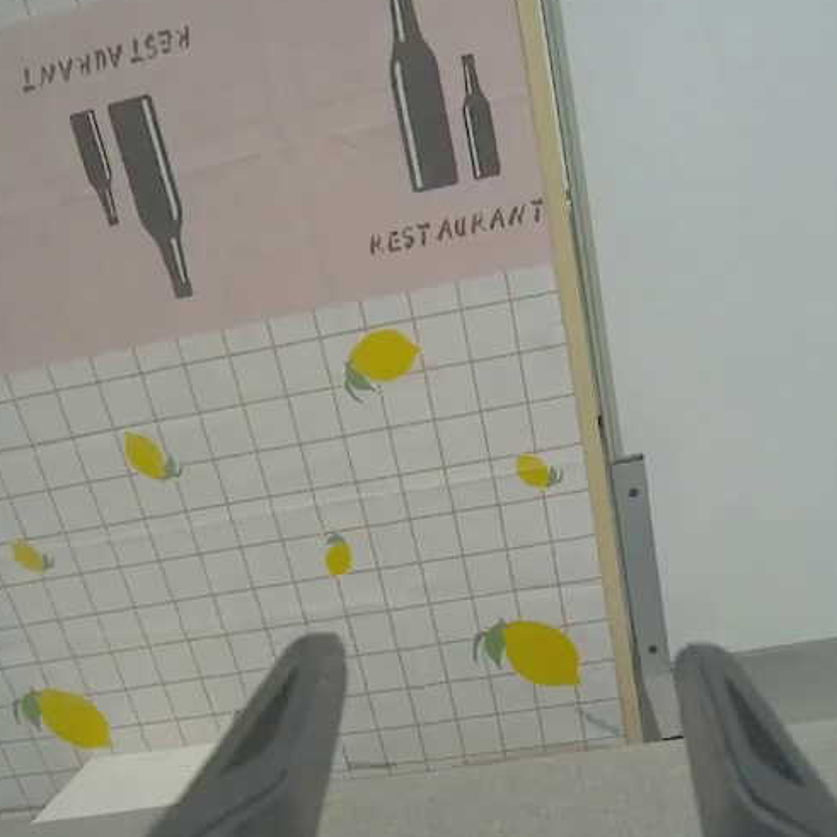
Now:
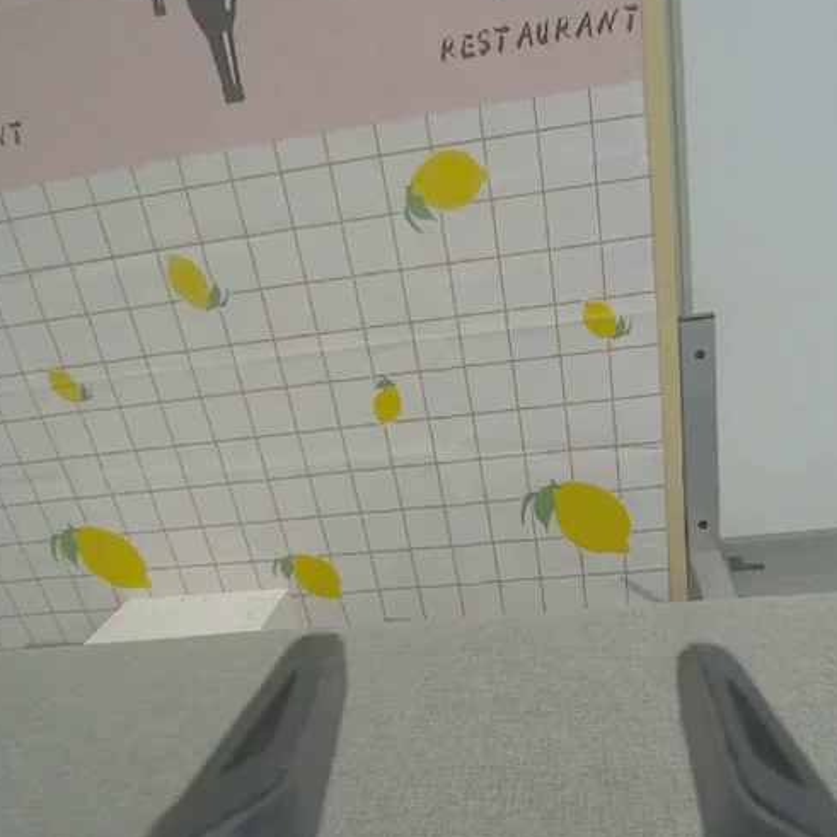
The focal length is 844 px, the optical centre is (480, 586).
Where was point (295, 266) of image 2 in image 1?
[245, 437]
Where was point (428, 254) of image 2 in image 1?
[369, 421]
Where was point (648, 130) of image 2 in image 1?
[561, 303]
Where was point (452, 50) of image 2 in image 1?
[380, 245]
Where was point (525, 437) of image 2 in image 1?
[472, 581]
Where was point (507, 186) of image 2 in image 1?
[438, 358]
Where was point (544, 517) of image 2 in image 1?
[495, 655]
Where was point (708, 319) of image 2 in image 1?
[637, 460]
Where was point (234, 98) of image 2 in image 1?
[183, 293]
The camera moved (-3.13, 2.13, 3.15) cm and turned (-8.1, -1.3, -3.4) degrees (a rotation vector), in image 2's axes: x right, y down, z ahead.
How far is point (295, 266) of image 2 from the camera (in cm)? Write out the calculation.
Match in image 1: (245, 437)
Lens distortion: small
Corrected for the turn = (245, 437) rotated by (8.1, 1.3, 3.4) degrees = (270, 298)
Shift in y = 298 - 266 = 32 px
Pixels from centre = 298 - 586 = -288 px
Depth = (focal length * move down - pixels from centre * move ahead) / shift = (844 * 2.13 - (-288) * 3.15) / 32 = (1797.72 - (-907.2)) / 32 = 2704.92 / 32 = 84.5 cm
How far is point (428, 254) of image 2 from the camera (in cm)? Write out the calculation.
Match in image 1: (369, 421)
Lens distortion: small
Corrected for the turn = (369, 421) rotated by (8.1, 1.3, 3.4) degrees = (398, 287)
Shift in y = 287 - 254 = 33 px
Pixels from centre = 287 - 586 = -299 px
Depth = (focal length * move down - pixels from centre * move ahead) / shift = (844 * 2.13 - (-299) * 3.15) / 33 = (1797.72 - (-941.85)) / 33 = 2739.57 / 33 = 83.0 cm
